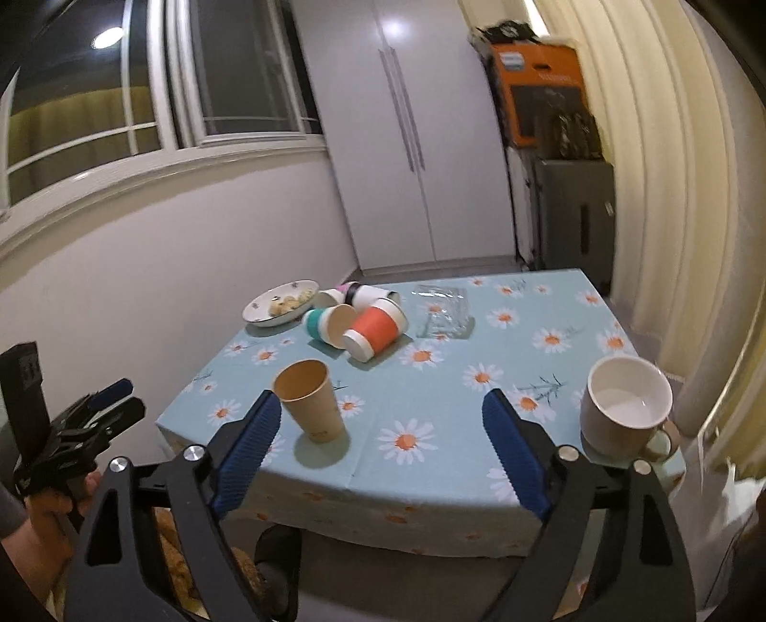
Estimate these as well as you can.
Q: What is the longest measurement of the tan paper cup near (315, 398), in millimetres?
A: I'd say 102mm.
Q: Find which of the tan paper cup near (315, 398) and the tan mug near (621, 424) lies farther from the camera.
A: It would be the tan paper cup.
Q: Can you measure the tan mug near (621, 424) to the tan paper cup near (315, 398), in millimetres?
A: Approximately 296mm.
